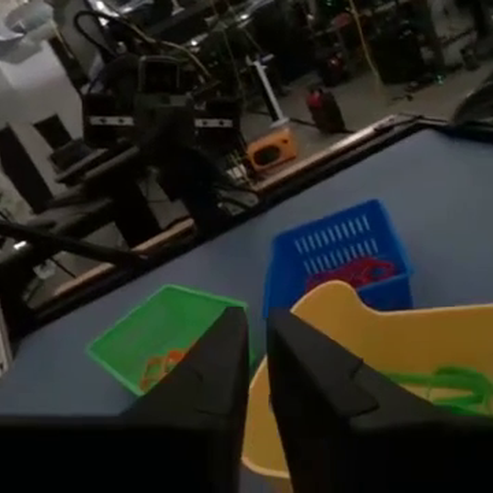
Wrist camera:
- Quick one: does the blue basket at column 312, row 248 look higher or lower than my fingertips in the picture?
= higher
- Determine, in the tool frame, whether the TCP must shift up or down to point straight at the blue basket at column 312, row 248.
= down
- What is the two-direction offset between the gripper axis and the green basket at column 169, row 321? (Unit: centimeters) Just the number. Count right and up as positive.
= (-6.1, -17.8)
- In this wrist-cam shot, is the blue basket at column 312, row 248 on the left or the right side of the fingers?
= right
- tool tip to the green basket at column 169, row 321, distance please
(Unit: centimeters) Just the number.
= 36.3
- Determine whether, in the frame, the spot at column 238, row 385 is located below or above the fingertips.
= below
